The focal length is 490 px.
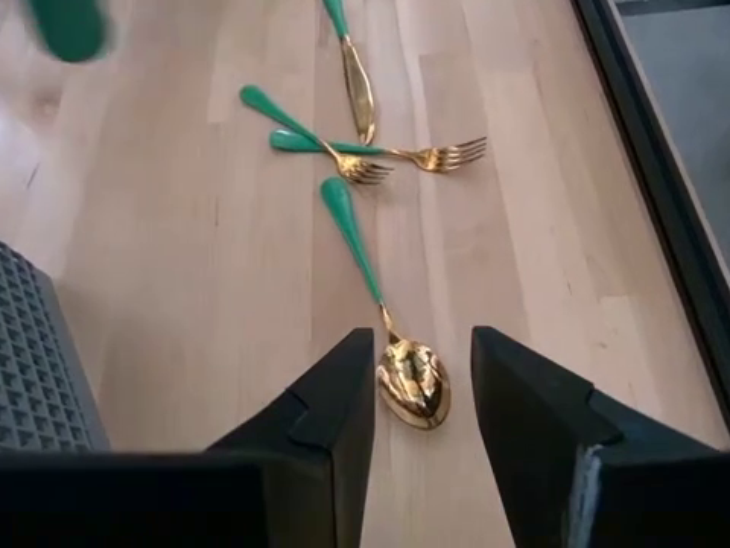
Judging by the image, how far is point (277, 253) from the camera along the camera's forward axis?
0.360 metres

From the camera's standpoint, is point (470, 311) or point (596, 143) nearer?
point (470, 311)

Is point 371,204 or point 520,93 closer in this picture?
point 371,204

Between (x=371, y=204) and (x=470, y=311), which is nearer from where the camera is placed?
(x=470, y=311)

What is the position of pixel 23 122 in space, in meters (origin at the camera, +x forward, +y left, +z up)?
(0.450, 0.309, 0.137)

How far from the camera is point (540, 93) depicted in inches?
15.92

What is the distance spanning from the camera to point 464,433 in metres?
0.290

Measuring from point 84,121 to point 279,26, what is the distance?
19.9 cm

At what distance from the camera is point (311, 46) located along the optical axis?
45.9cm

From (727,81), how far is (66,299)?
179.5cm

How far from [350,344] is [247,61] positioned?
431 millimetres

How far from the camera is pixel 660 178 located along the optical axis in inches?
13.42

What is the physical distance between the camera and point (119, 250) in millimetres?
374

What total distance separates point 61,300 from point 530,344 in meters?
0.328

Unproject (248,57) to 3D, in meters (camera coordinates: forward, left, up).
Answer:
(0.461, 0.108, 0.202)

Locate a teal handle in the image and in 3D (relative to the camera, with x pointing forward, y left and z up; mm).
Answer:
(353,242), at (354, 8, 22)

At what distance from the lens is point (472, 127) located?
15.56 inches

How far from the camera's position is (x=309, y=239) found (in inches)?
14.24
